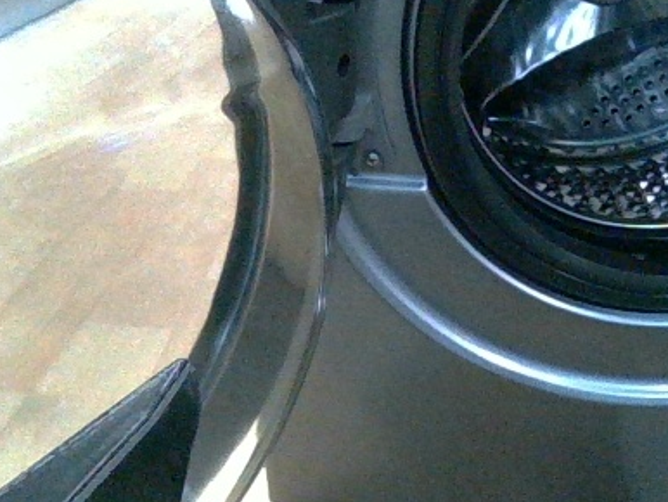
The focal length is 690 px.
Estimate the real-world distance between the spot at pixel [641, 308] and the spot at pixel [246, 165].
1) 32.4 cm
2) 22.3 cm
1
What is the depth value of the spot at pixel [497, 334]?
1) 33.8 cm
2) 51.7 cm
2
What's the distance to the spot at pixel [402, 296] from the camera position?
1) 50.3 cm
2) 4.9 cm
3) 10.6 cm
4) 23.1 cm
1
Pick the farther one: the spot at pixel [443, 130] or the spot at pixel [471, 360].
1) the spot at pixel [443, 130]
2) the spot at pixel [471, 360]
2
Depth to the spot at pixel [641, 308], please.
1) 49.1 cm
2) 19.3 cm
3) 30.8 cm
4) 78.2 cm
1
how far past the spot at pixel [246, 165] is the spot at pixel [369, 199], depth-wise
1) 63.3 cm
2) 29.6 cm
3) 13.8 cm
3
